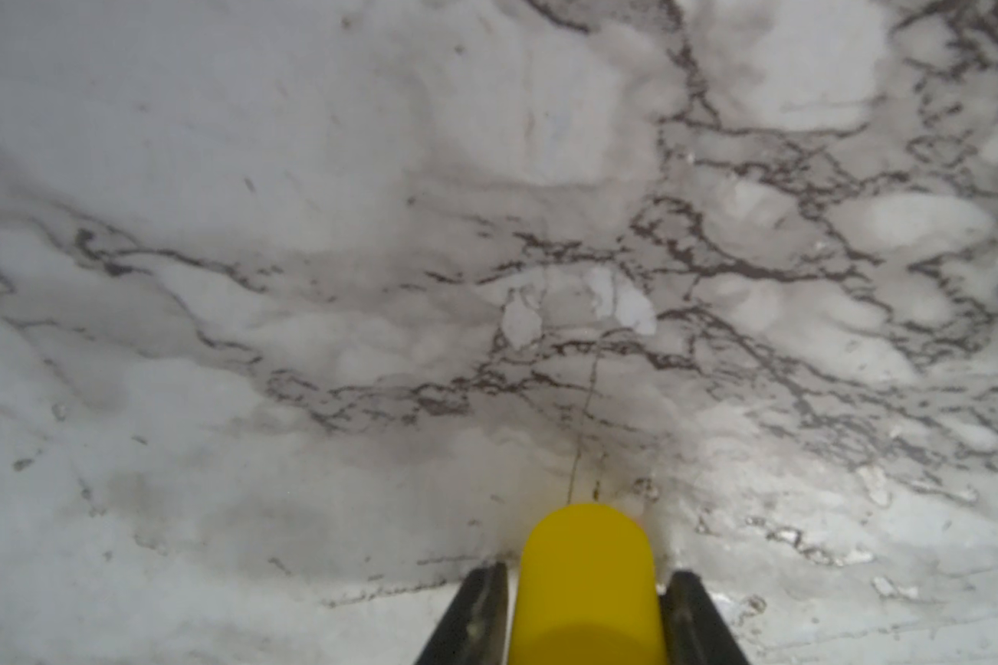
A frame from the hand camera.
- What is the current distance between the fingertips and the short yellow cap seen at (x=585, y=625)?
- About 2 cm.
